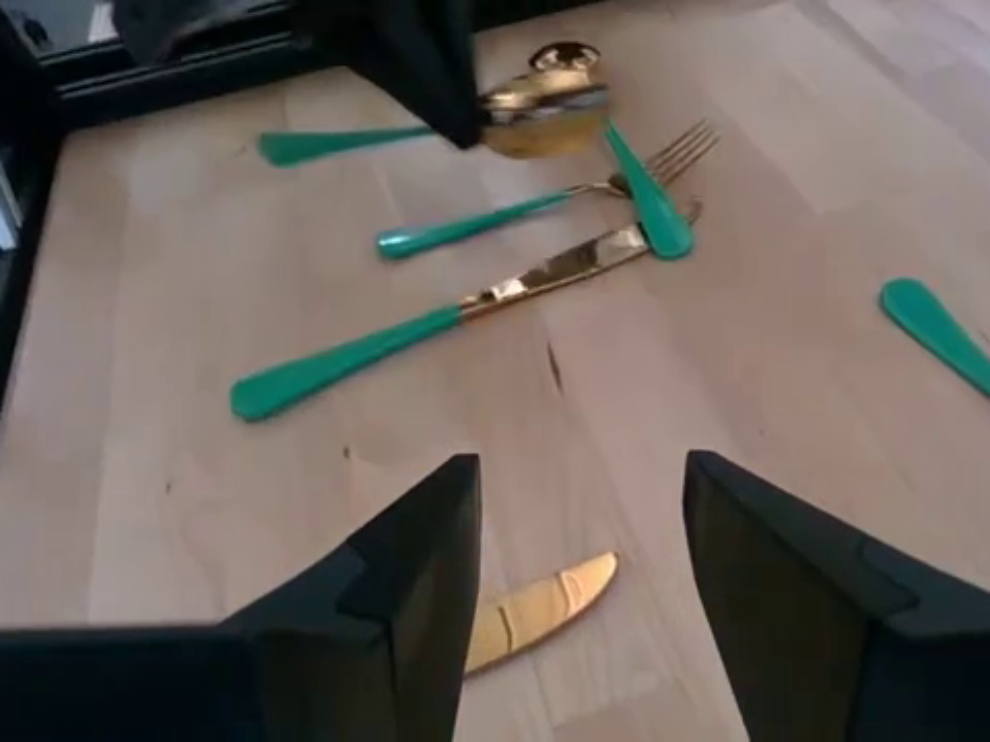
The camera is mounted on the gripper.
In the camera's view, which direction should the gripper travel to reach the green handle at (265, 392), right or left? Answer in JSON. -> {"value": "left"}
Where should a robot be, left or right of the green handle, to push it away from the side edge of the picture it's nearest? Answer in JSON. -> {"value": "left"}
